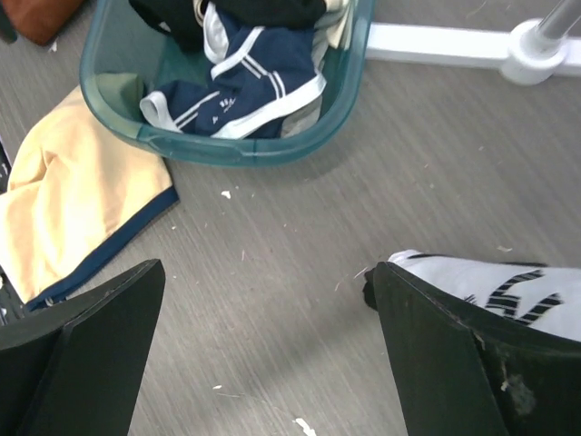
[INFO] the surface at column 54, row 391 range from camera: 74 millimeters
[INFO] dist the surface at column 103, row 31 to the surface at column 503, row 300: 383 millimeters
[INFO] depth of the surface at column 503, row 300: 174 millimeters
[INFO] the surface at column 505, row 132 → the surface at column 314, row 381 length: 309 millimeters
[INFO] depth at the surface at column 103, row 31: 356 millimeters
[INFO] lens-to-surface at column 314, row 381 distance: 356 millimeters
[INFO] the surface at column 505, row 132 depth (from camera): 404 millimeters
